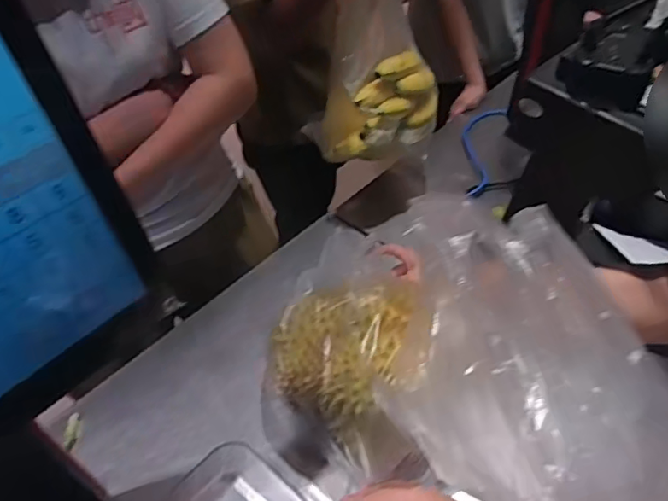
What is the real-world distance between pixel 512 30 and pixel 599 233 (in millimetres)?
734

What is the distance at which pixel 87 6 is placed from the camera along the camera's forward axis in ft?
2.128

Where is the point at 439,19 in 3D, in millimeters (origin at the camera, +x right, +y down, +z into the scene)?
(235, -517, 1187)

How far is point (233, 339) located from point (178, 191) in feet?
0.738

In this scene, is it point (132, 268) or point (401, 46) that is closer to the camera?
point (132, 268)

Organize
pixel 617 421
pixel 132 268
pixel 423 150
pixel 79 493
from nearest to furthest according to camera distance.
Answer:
pixel 617 421 → pixel 132 268 → pixel 79 493 → pixel 423 150

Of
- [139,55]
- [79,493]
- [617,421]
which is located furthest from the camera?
[139,55]

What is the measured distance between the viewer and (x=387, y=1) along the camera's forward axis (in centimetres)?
80.8

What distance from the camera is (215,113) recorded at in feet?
2.447

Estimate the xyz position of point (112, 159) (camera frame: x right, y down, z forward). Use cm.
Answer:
(-28.4, -11.8, 71.5)

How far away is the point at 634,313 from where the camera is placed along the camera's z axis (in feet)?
1.914

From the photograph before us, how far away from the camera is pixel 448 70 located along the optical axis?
1.217 meters

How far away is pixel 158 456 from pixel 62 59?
19.39 inches

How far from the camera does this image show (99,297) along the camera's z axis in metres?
0.360

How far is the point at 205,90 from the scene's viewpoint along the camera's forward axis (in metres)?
0.726

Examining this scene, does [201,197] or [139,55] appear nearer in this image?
[139,55]

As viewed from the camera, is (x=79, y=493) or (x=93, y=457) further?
(x=93, y=457)

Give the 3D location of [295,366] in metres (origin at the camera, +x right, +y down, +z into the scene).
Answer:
(-0.042, 0.131, 0.630)

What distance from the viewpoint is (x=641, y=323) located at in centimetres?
57.1

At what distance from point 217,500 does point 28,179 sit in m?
0.358

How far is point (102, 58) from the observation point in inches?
25.96

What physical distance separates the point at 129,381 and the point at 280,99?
0.613 meters

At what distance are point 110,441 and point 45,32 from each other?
0.505 metres
